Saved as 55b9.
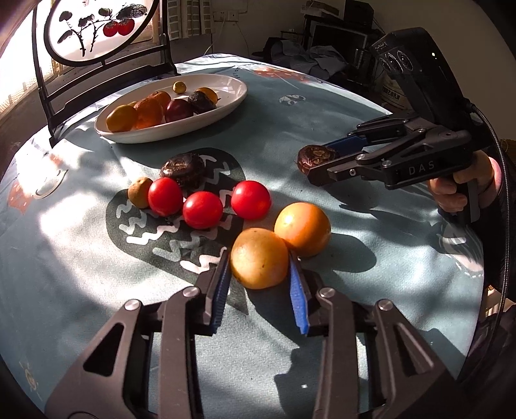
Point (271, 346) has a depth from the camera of 10 cm.
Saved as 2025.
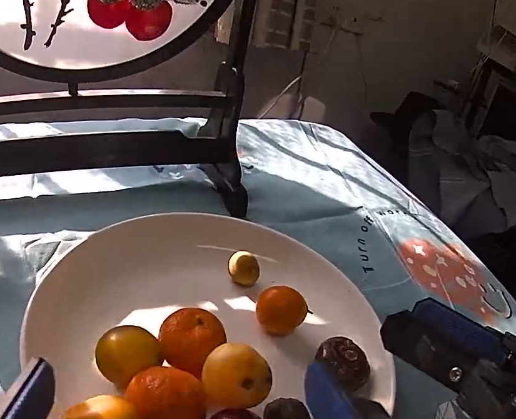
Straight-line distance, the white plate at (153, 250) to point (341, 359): 17 cm.
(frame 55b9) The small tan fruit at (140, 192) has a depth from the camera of 15 cm.
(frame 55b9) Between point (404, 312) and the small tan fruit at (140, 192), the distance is 24 cm.
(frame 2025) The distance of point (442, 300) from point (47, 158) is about 44 cm.
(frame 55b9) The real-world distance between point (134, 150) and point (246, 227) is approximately 18 cm.
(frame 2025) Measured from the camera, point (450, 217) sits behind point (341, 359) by 71 cm.
